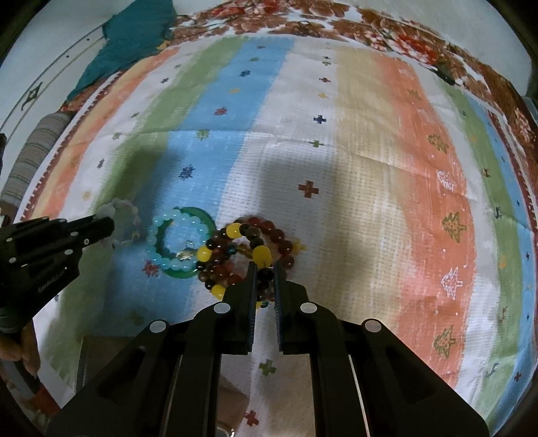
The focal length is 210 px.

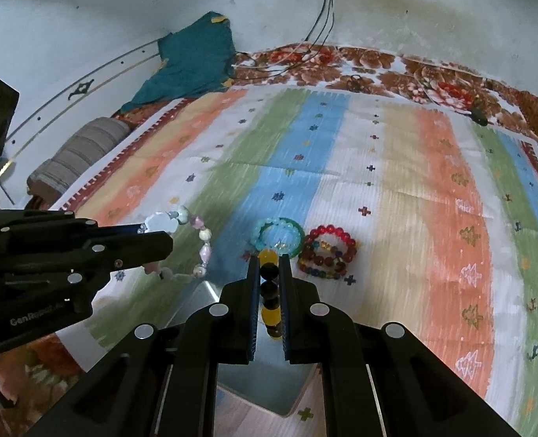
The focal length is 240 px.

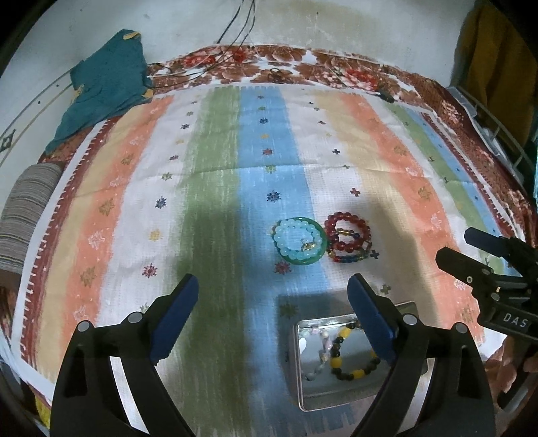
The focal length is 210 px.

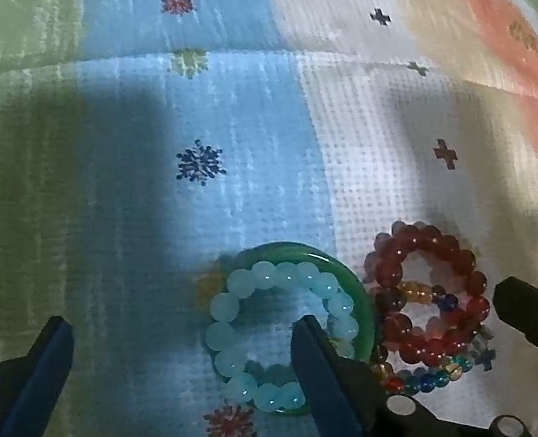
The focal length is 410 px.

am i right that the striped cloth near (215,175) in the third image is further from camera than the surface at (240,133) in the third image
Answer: nope
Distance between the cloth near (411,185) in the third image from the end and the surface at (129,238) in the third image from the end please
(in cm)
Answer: 42 cm
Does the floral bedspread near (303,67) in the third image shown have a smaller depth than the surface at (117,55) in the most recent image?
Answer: nope
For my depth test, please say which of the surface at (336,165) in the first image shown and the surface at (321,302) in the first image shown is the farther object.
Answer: the surface at (336,165) in the first image shown
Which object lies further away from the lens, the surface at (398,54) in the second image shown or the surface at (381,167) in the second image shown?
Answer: the surface at (398,54) in the second image shown
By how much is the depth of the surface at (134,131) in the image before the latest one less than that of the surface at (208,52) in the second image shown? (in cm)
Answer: 42 cm
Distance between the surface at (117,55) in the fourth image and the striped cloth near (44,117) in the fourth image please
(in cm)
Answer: 5 cm
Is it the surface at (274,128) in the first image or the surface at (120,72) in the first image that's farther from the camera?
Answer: the surface at (120,72) in the first image
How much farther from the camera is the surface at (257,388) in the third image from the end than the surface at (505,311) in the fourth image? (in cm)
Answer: 7 cm
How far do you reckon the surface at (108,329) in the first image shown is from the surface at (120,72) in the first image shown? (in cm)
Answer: 74 cm
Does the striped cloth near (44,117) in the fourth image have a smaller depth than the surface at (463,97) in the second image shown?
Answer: yep
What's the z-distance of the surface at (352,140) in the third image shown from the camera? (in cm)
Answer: 42 cm
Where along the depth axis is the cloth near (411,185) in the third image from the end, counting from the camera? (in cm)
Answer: 37 cm
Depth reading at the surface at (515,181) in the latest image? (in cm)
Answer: 24 cm
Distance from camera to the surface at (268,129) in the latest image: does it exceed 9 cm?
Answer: yep
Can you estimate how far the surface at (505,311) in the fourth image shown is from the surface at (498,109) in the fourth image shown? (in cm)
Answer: 18 cm
